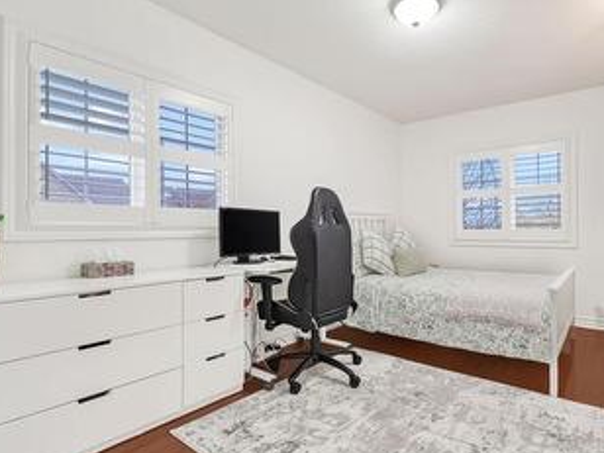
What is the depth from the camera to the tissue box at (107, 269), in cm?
206.9
